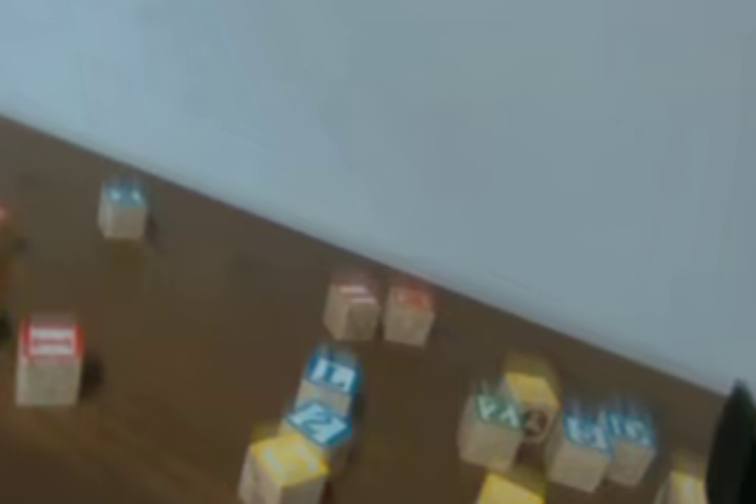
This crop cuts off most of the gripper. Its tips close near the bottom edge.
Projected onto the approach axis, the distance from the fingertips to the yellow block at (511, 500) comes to 7.8 in.
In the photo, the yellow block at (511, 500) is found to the right of the gripper.
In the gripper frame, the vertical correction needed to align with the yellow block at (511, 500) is 7.6 in down.
